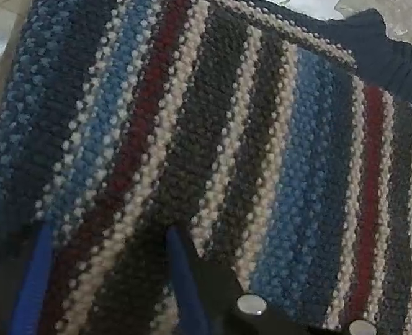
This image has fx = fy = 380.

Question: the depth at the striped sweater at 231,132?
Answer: Around 14 centimetres.

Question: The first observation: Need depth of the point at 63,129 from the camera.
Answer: Around 11 centimetres.

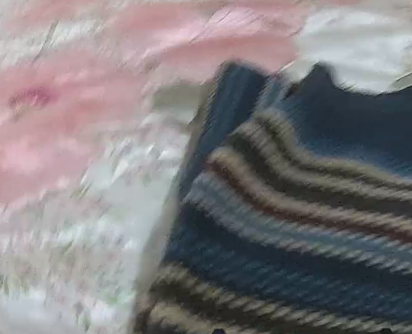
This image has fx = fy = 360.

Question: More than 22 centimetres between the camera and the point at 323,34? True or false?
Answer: True.

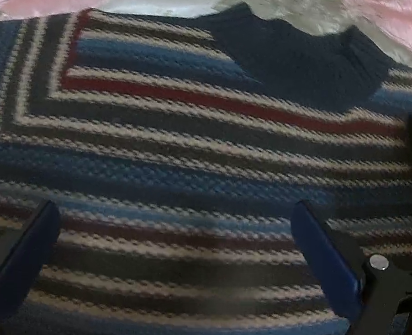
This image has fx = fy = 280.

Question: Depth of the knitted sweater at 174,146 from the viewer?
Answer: Around 18 centimetres.

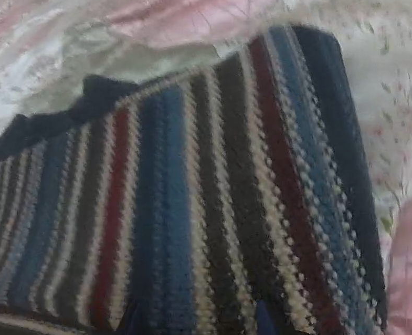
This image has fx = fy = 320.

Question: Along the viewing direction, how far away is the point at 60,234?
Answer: Around 20 centimetres.

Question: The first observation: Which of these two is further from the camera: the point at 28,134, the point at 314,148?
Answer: The point at 314,148.

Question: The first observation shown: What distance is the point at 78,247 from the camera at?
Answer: Around 11 centimetres.

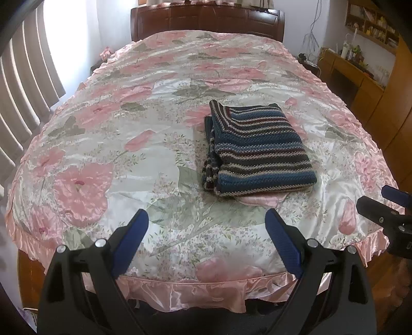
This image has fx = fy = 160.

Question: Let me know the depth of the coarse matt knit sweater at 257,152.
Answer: Around 33 centimetres.

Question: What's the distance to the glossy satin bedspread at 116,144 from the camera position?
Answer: Around 40 centimetres.

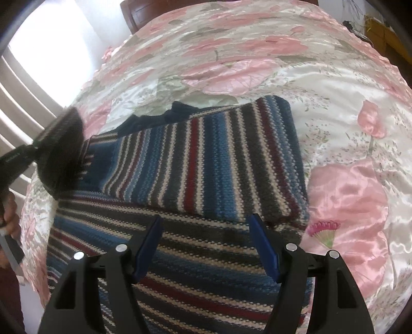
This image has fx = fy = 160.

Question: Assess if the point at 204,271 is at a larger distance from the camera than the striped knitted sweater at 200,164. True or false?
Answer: False.

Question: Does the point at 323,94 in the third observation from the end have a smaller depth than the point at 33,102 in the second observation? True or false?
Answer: True.

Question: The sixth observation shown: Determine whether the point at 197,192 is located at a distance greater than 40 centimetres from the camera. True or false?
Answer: False.

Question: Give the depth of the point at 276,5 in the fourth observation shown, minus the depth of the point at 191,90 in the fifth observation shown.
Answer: -38 centimetres.

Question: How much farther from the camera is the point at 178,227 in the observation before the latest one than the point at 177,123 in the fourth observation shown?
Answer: 8 centimetres.

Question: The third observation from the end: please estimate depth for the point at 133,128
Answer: Around 22 centimetres.

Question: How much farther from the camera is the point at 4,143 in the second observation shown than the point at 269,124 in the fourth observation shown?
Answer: 12 centimetres.

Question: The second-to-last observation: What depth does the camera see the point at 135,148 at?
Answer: Around 40 centimetres.

